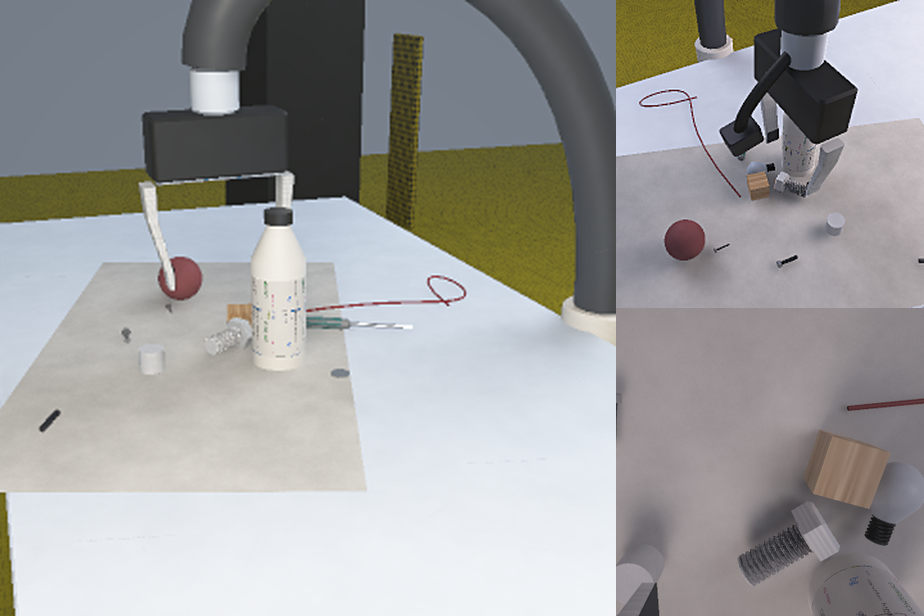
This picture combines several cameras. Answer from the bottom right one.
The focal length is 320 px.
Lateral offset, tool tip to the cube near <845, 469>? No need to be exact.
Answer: right 3 centimeters
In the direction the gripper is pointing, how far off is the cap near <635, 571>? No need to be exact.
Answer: 6 centimeters
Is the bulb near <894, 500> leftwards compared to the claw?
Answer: no
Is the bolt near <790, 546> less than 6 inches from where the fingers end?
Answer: yes
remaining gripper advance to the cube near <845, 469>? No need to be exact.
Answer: 5 centimeters
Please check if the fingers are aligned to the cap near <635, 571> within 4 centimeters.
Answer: no
